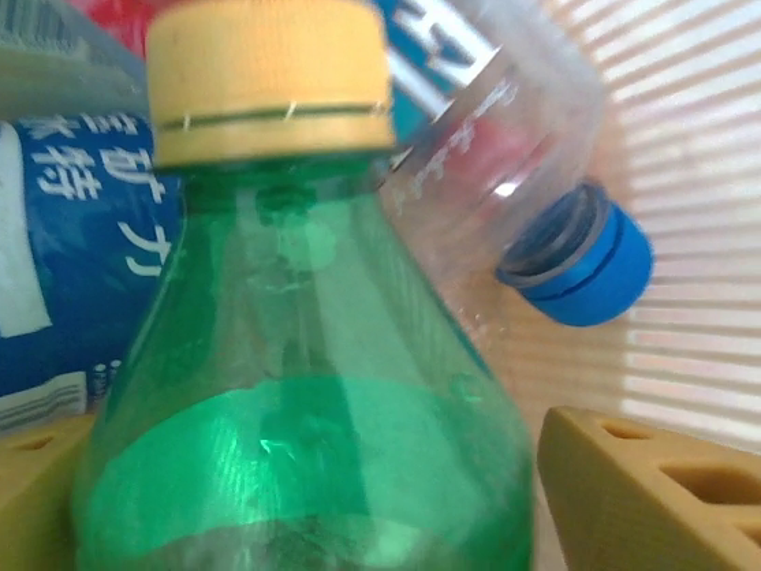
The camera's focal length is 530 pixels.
Input: If this photo were mirrored by mistake, on which side of the yellow cap at (271, 73) would the blue cap at (577, 271) appear, right or left?
Output: left
Input: Would the yellow cap at (271, 73) need a longer hook than the blue cap at (577, 271) to pull it in to the camera?
Output: no
Input: From the viewpoint of someone looking back toward the camera, is the yellow cap at (271, 73) right of the blue cap at (577, 271)?
Output: yes
Input: Which fits the blank to make this true, closer to or farther from: 'the blue cap at (577, 271) is ___ the camera than the yellow cap at (271, 73)'?
Output: farther from
